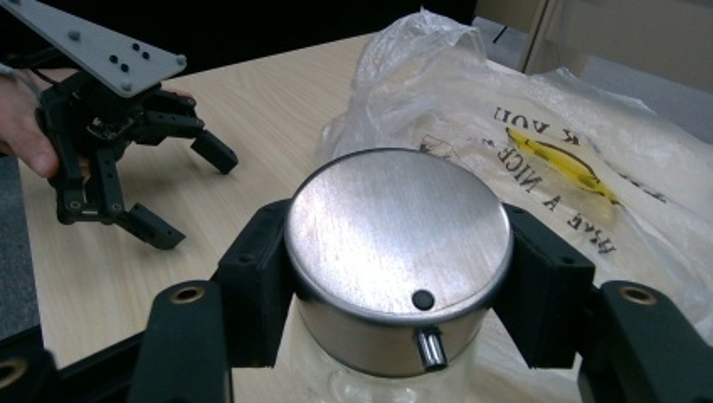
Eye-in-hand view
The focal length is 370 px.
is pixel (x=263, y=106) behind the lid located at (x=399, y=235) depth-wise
Yes.
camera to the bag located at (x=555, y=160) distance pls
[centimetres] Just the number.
34.8
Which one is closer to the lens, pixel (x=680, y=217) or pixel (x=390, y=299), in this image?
pixel (x=390, y=299)
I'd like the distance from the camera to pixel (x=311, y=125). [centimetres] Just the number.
41.1
